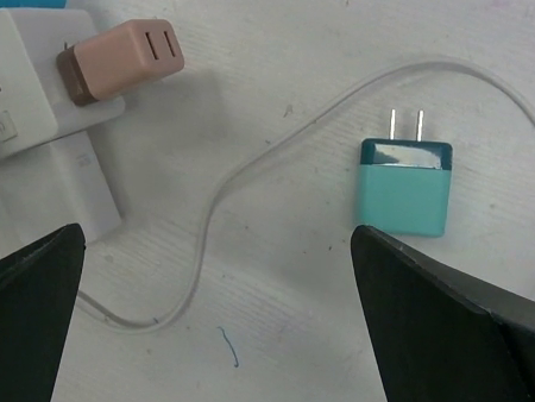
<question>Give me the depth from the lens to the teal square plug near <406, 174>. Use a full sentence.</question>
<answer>Seen from the camera, the teal square plug near <406, 174> lies at a depth of 0.22 m.</answer>
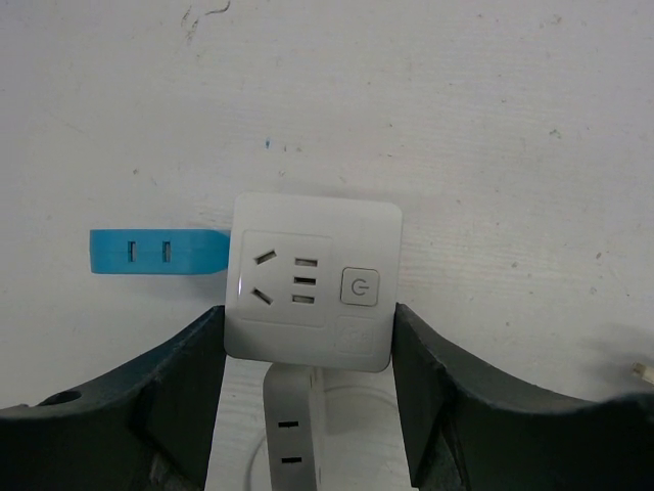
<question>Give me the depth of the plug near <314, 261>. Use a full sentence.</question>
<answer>Seen from the camera, the plug near <314, 261> lies at a depth of 0.13 m.</answer>
